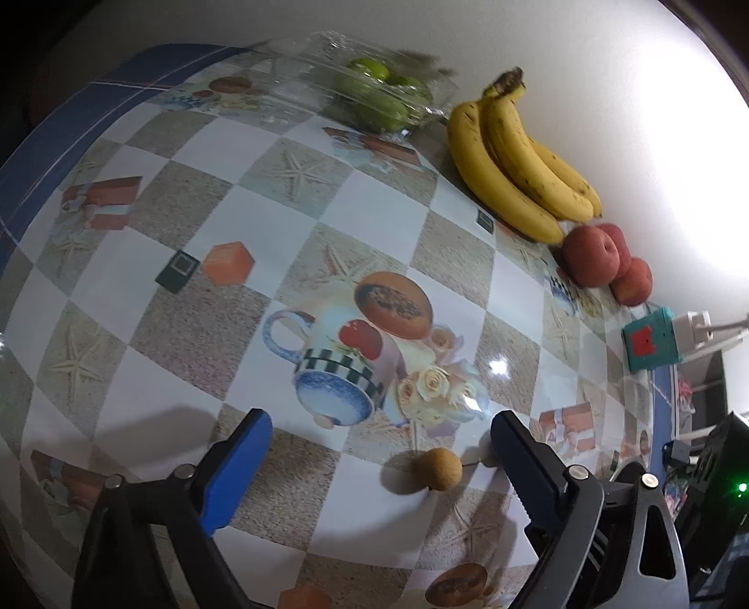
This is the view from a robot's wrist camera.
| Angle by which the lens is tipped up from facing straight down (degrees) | 29 |
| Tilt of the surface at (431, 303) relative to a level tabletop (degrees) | 0 |
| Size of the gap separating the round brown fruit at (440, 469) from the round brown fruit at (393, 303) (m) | 0.067 |
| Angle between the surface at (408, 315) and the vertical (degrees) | 89 |
